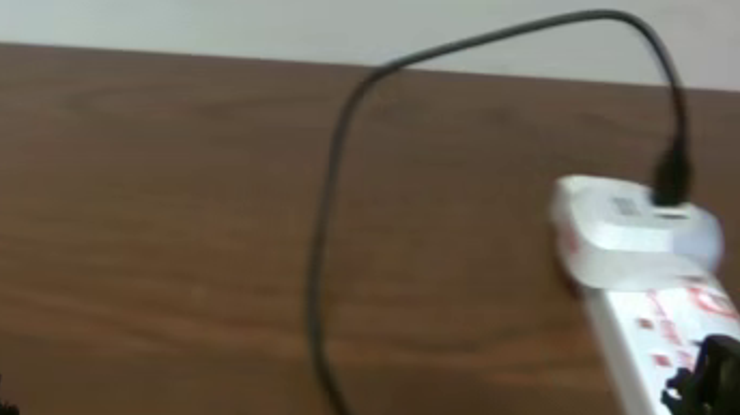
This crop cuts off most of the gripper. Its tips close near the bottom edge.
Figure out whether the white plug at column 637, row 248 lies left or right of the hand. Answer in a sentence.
I'm going with right.
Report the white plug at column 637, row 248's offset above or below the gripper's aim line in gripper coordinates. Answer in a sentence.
Shift 4.1 in down.
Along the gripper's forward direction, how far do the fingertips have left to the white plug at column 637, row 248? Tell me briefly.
About 8.3 in.
